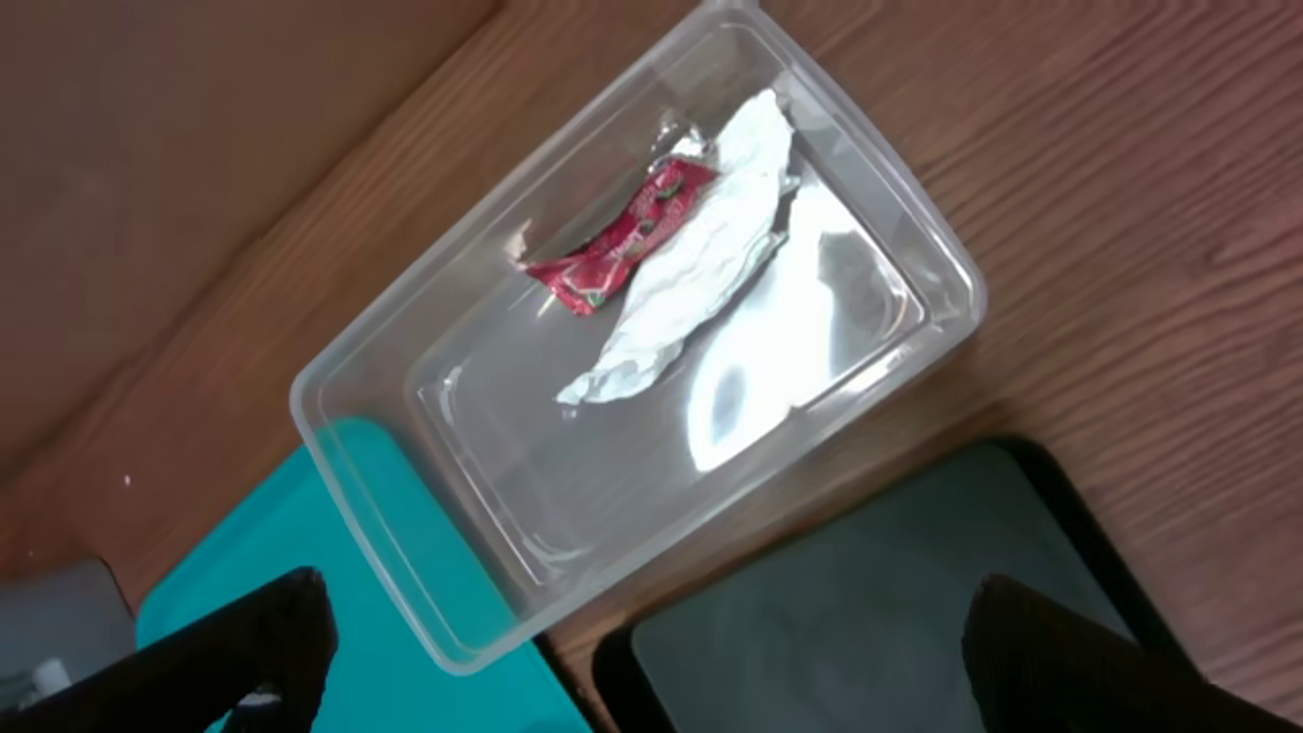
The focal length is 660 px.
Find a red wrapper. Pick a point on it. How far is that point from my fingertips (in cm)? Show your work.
Where the fingertips would meet: pixel (644, 606), depth ≈ 9.5 cm
Red wrapper: pixel (585, 275), depth ≈ 39.2 cm
Forward = object depth − fingertip depth = 39.2 − 9.5 = 29.7 cm
Right of the fingertips ≈ -3.5 cm
Down from the fingertips ≈ -8.7 cm
Distance = √(forward² + right² + down²) = √(29.7² + (-3.5)² + (-8.7)²) = 31.1 cm
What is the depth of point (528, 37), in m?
0.439
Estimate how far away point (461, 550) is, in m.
0.433
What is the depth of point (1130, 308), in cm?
33.6
